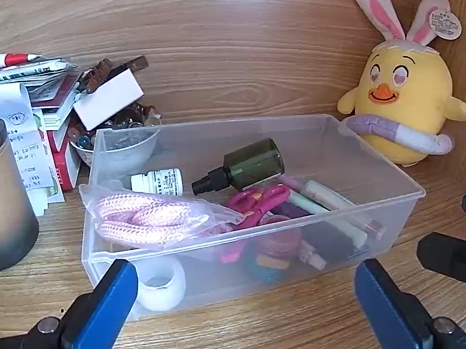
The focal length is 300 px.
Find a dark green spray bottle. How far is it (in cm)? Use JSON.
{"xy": [252, 163], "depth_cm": 30.3}
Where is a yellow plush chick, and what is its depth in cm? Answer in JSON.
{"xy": [405, 99], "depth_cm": 34.0}
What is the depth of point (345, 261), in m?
0.244
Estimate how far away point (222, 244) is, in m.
0.169
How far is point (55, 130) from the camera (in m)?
0.252
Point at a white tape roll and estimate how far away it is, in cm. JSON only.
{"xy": [163, 284], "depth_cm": 17.3}
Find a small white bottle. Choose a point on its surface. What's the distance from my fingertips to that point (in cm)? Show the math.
Where the fingertips would meet: pixel (246, 260), depth ≈ 13.1 cm
Small white bottle: pixel (158, 180), depth ≈ 28.3 cm
Forward = object depth - fingertip depth = 28.3 - 13.1 = 15.2 cm
Right of the fingertips ≈ -8.5 cm
Down from the fingertips ≈ -3.6 cm
Total distance = √(forward² + right² + down²) = √(15.2² + (-8.5)² + (-3.6)²) = 17.8 cm
